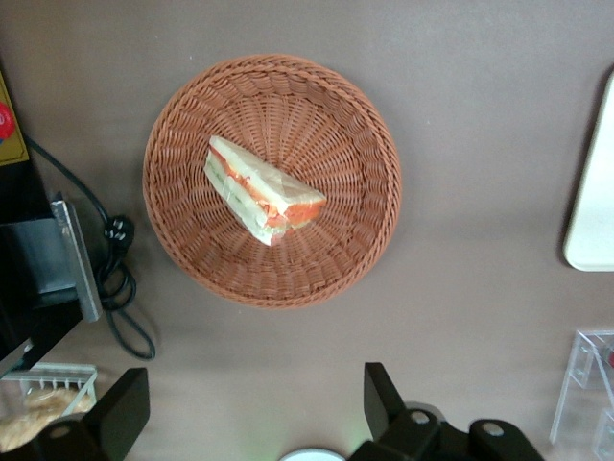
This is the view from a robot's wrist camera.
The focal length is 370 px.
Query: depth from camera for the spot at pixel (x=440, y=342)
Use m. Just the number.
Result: 0.552
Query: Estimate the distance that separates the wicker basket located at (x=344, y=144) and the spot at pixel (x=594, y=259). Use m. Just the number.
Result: 0.374
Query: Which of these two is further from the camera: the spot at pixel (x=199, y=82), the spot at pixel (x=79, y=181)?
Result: spot at pixel (x=79, y=181)
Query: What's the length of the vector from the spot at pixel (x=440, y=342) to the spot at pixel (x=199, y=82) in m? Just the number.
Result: 0.475
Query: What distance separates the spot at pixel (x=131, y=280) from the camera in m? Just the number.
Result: 0.513
